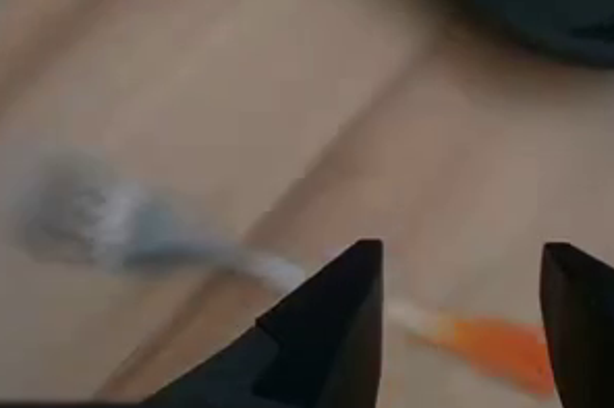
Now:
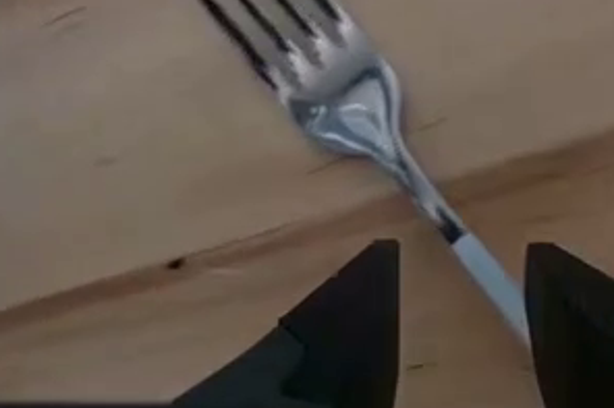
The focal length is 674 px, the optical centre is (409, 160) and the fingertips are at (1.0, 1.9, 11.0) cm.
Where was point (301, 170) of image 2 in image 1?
[138, 296]
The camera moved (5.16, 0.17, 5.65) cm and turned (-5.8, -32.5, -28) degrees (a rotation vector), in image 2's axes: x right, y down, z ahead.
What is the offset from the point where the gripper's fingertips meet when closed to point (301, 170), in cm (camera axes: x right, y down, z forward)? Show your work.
Match in image 1: (138, 296)
Lens distortion: small
Without the rotation = (138, 296) rotated by (5.8, 32.5, 28) degrees = (508, 178)
Shift in x = 508 − 301 = 207 px
Pixels from centre = 508 − 409 = 99 px
Depth = (focal length × move right − pixels from centre × move ahead) / shift = (674 × 5.16 − 99 × 5.65) / 207 = (3477.84 − 559.35) / 207 = 2918.49 / 207 = 14.1 cm
Right of the camera = (x − centre x) × depth / focal length = (301 − 409) × 14.1 / 674 = -2.3 cm
Down from the camera = (y − centre y) × depth / focal length = (170 − 160) × 14.1 / 674 = 0.2 cm
From the fingertips = (right, down, depth) − fingertips = (-2.3, 0.2, 14.1) − (1.0, 1.9, 11.0) = (-3.3, -1.7, 3.1) cm
Between the fingers? no
